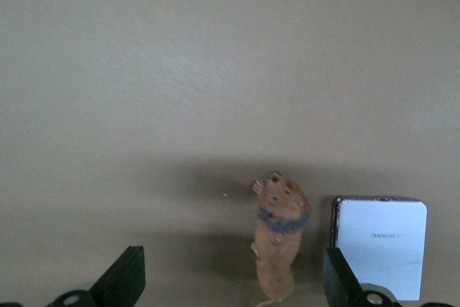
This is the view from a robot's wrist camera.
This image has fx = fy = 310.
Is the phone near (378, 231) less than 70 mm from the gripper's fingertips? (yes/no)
No
